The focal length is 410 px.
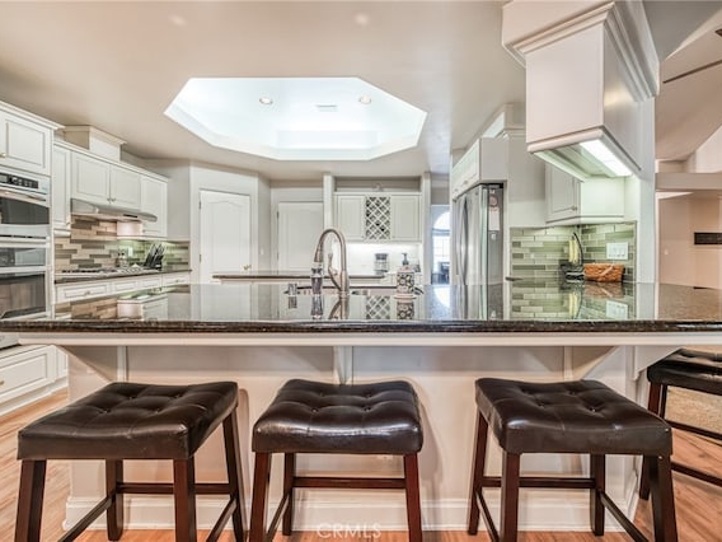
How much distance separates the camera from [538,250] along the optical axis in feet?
11.5

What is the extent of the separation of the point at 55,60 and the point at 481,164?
10.6ft

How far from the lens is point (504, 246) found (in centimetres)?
350

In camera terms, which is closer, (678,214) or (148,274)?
(148,274)

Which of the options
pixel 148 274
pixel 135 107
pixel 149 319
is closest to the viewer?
pixel 149 319

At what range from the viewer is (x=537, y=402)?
4.02 ft

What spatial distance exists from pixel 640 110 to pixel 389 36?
1.60 metres

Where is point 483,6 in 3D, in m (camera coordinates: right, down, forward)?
(0.65, -1.39, 2.14)

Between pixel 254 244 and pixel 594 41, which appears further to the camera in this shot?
pixel 254 244

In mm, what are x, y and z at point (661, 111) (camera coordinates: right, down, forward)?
(3874, -2057, 5226)

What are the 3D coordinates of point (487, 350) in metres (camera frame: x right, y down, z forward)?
(0.48, 0.30, 1.54)

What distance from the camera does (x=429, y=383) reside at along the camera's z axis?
61.6 inches

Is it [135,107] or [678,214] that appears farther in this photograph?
[678,214]

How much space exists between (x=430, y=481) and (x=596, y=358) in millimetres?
779

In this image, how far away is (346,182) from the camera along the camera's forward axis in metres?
6.78

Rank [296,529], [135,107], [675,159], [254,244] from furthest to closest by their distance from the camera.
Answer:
[675,159] → [254,244] → [135,107] → [296,529]

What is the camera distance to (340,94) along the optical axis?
431 cm

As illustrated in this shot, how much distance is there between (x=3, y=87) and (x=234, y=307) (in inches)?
134

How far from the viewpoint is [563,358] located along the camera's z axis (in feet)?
5.00

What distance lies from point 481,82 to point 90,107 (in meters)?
3.40

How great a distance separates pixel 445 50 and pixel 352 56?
2.00ft

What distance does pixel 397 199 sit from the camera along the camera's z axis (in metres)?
6.47

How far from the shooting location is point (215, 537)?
4.05 ft
